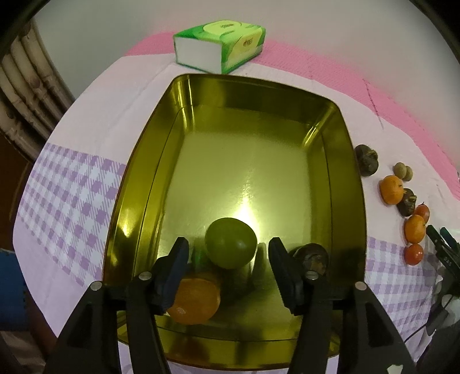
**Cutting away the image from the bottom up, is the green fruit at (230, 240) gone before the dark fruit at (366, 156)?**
yes

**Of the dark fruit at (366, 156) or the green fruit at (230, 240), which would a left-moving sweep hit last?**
the green fruit

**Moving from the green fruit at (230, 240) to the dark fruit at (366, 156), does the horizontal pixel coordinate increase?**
yes

